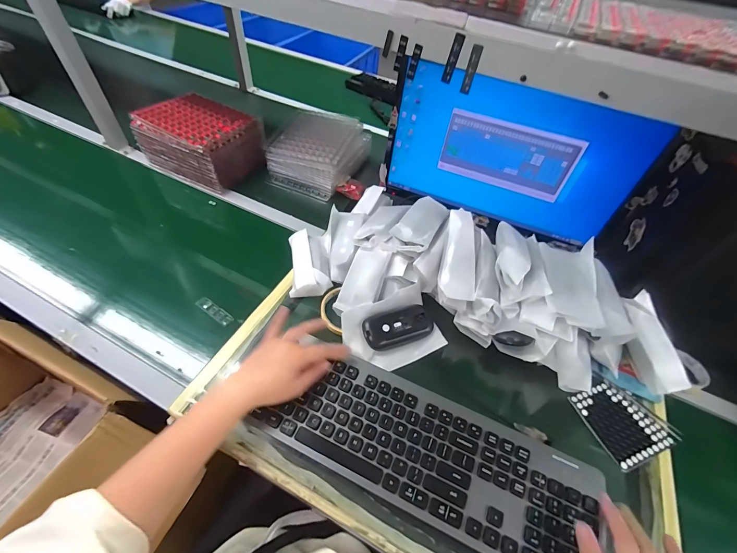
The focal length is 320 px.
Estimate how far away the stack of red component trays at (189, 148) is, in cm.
87.6
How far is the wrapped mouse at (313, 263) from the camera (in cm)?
56.0
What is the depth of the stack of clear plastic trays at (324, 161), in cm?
95.3
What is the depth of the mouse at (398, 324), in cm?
49.8
